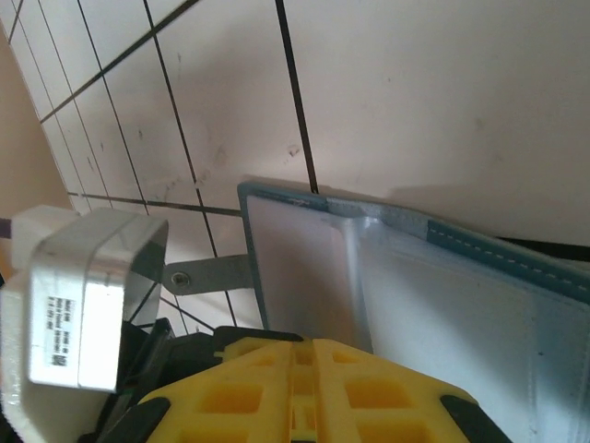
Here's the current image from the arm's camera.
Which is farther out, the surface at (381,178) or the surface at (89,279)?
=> The surface at (381,178)
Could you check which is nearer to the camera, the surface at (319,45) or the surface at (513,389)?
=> The surface at (513,389)
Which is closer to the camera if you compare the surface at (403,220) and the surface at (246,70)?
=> The surface at (403,220)
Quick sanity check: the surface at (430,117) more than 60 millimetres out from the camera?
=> Yep
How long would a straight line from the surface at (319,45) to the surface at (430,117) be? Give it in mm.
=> Approximately 45 millimetres
